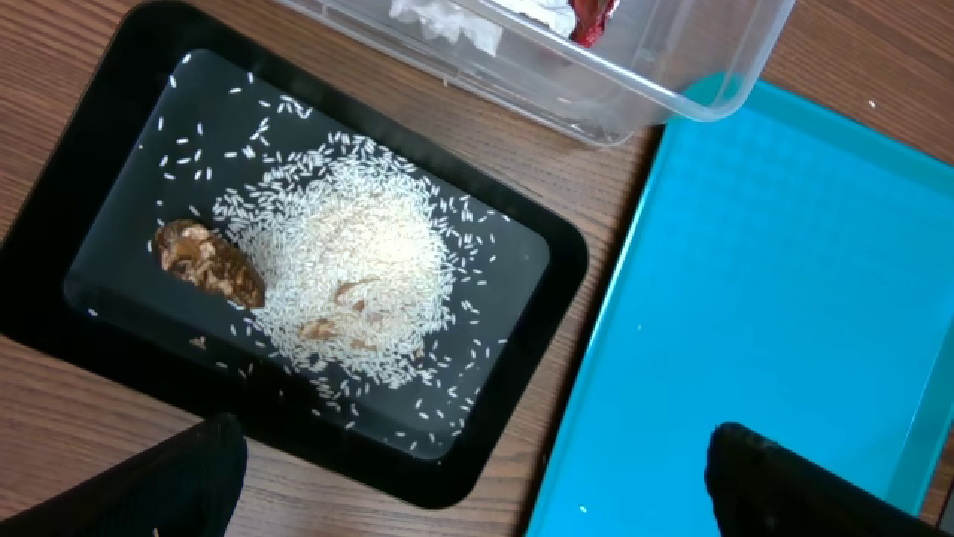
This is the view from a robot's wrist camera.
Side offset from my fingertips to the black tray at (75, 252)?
Left: 22.4 cm.
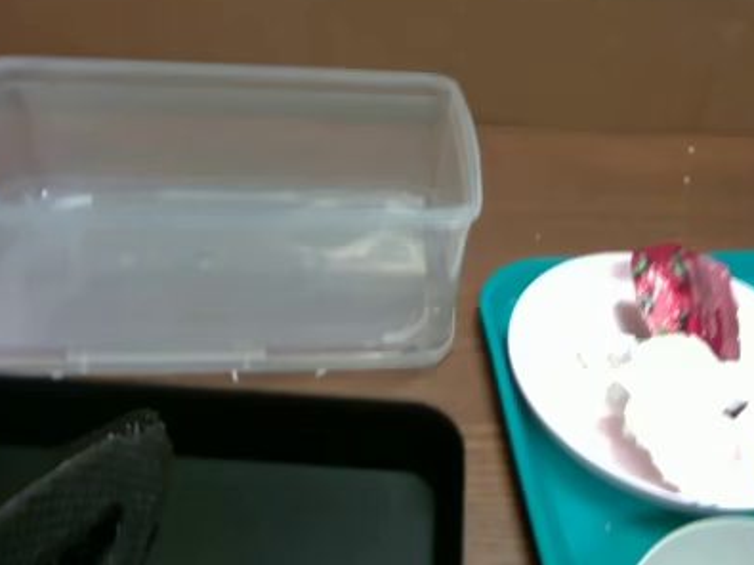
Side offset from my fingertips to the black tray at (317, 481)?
Left: 7.0 cm.
